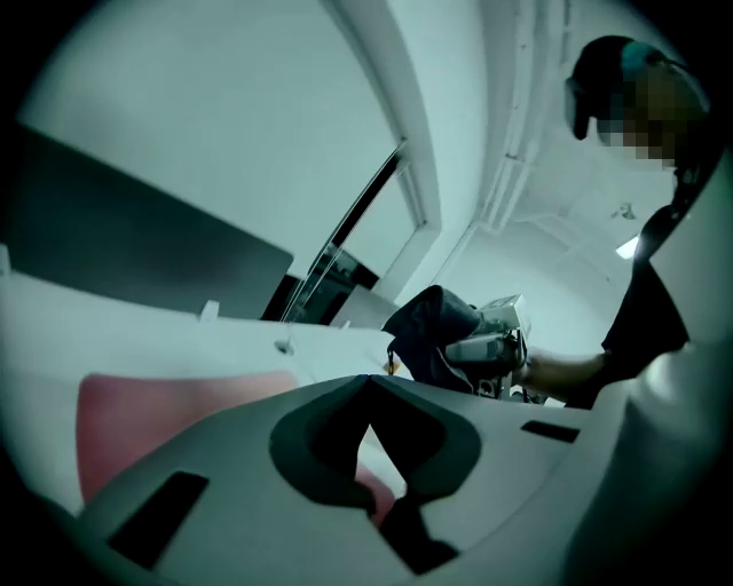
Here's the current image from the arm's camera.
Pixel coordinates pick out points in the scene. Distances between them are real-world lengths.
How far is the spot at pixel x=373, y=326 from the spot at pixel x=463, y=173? Best guess: 1.361 m.
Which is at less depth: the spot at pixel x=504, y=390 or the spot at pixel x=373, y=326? The spot at pixel x=504, y=390.
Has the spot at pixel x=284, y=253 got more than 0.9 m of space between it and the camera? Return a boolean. false
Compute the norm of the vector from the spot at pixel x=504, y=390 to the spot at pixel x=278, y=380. Around 0.438 m.
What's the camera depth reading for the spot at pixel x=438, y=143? Around 0.659 m.
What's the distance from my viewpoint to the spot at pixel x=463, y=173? Roughly 1.069 m.
